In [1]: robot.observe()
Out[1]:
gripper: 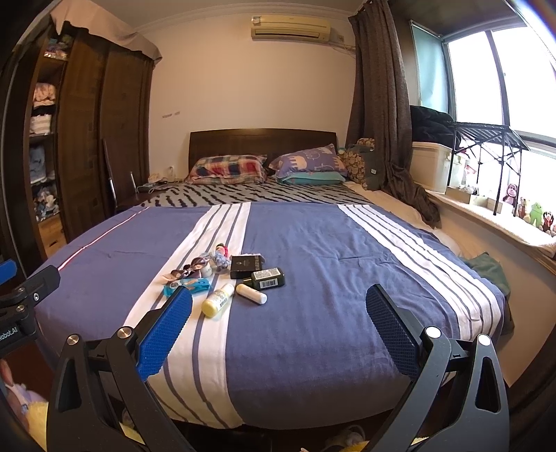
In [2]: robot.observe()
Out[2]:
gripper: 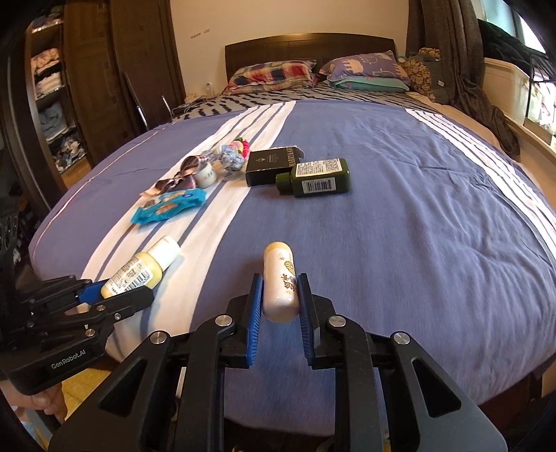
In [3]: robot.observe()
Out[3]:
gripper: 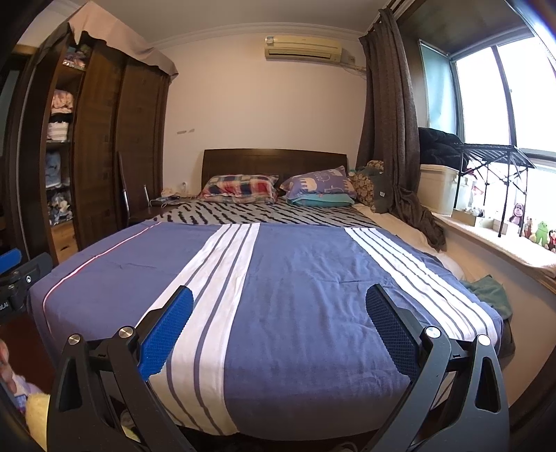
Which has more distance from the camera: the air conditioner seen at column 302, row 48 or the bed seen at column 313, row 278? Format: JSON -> {"answer": "air conditioner"}
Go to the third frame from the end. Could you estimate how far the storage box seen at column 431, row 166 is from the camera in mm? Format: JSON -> {"answer_mm": 1086}
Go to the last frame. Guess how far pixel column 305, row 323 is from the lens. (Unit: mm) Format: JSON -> {"answer_mm": 394}
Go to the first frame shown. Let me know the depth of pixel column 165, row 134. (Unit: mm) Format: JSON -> {"answer_mm": 1937}
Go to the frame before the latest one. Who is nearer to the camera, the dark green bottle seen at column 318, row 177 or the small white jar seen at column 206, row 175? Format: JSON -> {"answer": "dark green bottle"}
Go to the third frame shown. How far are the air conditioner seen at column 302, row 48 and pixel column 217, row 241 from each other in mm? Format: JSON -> {"answer_mm": 2092}
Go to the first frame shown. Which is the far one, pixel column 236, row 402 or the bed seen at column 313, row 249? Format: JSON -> {"answer": "bed seen at column 313, row 249"}
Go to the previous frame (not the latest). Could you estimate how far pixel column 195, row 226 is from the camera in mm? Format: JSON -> {"answer_mm": 221}
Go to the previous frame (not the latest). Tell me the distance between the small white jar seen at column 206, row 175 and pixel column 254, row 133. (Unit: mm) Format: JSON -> {"answer_mm": 246}
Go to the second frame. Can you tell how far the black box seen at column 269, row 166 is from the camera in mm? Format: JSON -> {"answer_mm": 266}
